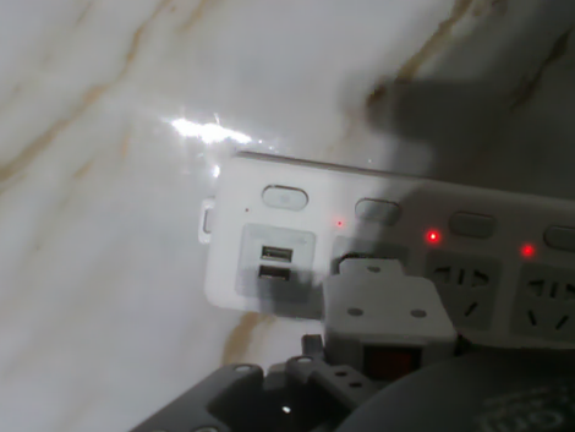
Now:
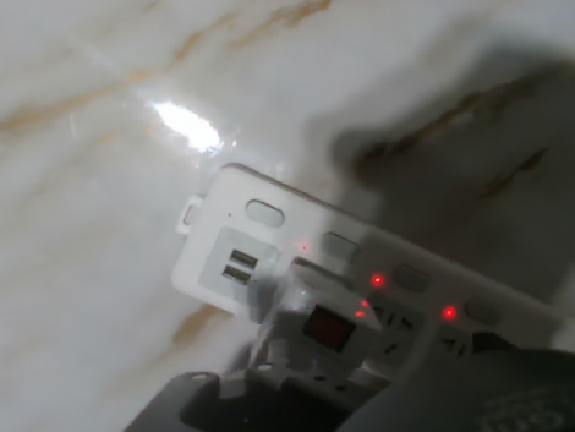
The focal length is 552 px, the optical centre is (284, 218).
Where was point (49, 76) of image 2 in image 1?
[7, 126]
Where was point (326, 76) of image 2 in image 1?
[294, 28]
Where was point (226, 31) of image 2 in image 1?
[172, 15]
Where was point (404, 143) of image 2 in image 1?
[405, 74]
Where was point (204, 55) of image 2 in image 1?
[157, 50]
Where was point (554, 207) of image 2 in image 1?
out of view
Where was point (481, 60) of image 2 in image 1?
out of view
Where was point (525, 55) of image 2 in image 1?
out of view
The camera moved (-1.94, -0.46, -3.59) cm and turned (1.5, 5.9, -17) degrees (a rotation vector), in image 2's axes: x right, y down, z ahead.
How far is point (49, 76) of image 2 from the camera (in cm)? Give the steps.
In image 1: (7, 126)
Lens distortion: small
Without the rotation = (7, 126) rotated by (-1.5, -5.9, 17) degrees = (-26, 47)
Parallax in x = -26 - 49 = -75 px
Pixels from centre = -26 - 284 = -310 px
Depth = (focal length * move right - pixels from centre * move ahead) / parallax = (552 * (-1.94) - (-310) * (-3.59)) / (-75) = (-1070.88 - 1112.9) / (-75) = -2183.78 / (-75) = 29.1 cm
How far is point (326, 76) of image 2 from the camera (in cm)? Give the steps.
In image 1: (294, 28)
Lens distortion: small
Without the rotation = (294, 28) rotated by (-1.5, -5.9, 17) degrees = (291, 47)
Parallax in x = 291 - 326 = -35 px
Pixels from centre = 291 - 284 = 7 px
Depth = (focal length * move right - pixels from centre * move ahead) / parallax = (552 * (-1.94) - 7 * (-3.59)) / (-35) = (-1070.88 - (-25.13)) / (-35) = -1045.75 / (-35) = 29.9 cm
